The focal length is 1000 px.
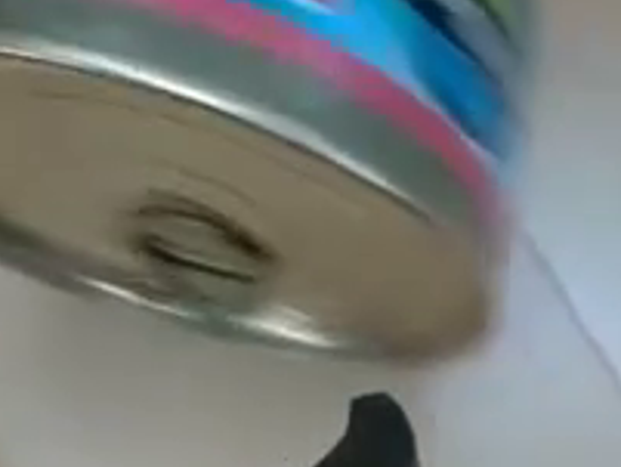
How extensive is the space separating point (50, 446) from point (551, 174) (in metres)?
0.094

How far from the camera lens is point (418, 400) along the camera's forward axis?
0.531ft

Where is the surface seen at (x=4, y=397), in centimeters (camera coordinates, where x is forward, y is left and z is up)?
(16.7, 4.8, -2.6)

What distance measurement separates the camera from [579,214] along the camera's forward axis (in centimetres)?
17.0

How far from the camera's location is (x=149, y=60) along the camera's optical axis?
10.5 cm

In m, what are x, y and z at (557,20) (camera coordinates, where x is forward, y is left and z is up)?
(0.182, -0.046, 0.039)

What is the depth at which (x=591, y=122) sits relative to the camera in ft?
0.575

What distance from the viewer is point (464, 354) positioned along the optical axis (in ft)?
0.534

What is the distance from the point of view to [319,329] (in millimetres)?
154

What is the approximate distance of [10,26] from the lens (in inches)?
4.23

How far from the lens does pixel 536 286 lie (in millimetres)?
167

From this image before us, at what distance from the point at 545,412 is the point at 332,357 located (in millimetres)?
36

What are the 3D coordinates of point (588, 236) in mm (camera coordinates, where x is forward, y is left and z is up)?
(169, -48, -1)

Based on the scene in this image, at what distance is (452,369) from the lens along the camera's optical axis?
0.535 ft
